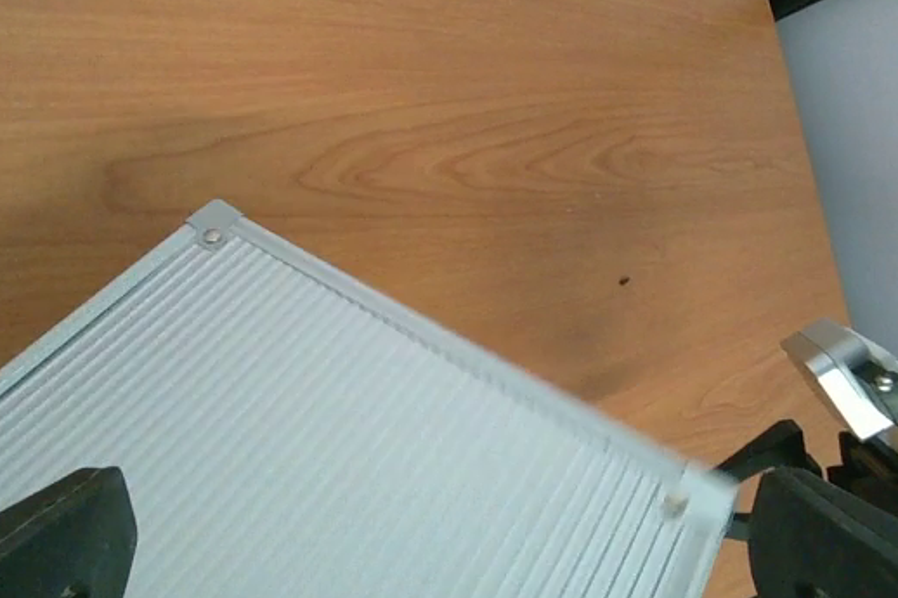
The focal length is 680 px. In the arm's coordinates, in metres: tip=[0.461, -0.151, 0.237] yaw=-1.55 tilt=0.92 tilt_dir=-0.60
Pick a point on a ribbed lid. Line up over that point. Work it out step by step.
Ribbed lid: at (321, 486)
Spot straight below the gripper: (200, 484)
Error right in the picture ≈ 0.027 m
Error up in the picture ≈ -0.001 m
Picture right, in the arm's axes = (cos(yaw), sin(yaw)) = (cos(-1.55), sin(-1.55)) = (0.021, -1.000)
Picture up, in the arm's axes = (-sin(yaw), cos(yaw)) = (1.000, 0.021)
Move = error right × picture right + error up × picture up = 0.027 × (0.021, -1.000) + (-0.001) × (1.000, 0.021) = (0.000, -0.027) m
Target = tip + move = (0.461, -0.151) + (0.000, -0.027) = (0.461, -0.178) m
Distance to move = √(0.000² + (-0.027)²) = 0.027 m
Lined up before the move (within 0.02 m)? 0.027 ≥ 0.02, so no
